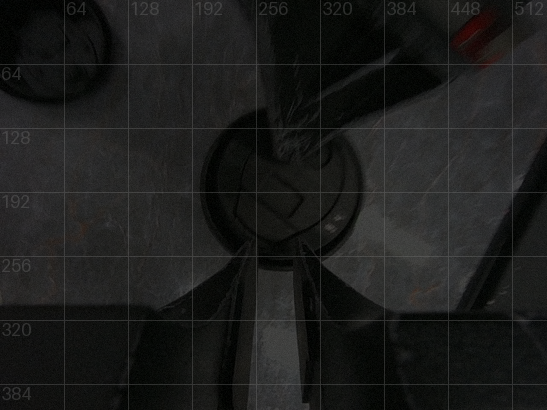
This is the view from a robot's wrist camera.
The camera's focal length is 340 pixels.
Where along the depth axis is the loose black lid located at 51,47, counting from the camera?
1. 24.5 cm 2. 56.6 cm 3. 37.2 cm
1
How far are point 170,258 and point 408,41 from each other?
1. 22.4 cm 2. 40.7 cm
1
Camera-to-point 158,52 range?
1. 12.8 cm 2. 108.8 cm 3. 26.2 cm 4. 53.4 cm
3
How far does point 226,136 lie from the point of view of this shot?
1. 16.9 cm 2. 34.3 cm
1
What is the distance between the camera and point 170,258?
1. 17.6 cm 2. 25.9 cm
2
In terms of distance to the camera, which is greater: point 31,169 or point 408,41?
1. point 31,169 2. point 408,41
1
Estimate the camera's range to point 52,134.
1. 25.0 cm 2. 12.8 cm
1
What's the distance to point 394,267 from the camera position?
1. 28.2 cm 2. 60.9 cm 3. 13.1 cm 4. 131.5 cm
1
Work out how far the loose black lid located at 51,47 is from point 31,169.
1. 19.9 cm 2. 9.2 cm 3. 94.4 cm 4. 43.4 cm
2
